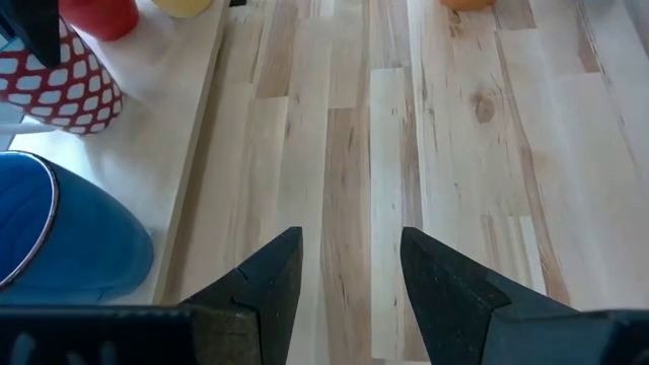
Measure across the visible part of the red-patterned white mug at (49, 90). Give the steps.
Real size ≈ 7.4 cm
Edges: (22, 113), (93, 54)
Apparent size = √((93 − 22)² + (113 − 54)²) = 92 px
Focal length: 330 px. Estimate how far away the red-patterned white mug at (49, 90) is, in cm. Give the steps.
Depth = focal length × real size ÷ apparent size = 330 × 7.4 ÷ 92 = 26.5 cm
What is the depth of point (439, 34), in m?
0.362
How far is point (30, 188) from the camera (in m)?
0.202
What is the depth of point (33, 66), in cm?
24.2
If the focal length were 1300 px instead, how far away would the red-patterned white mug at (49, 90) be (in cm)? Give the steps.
Depth = focal length × real size ÷ apparent size = 1300 × 7.4 ÷ 92 = 104.6 cm
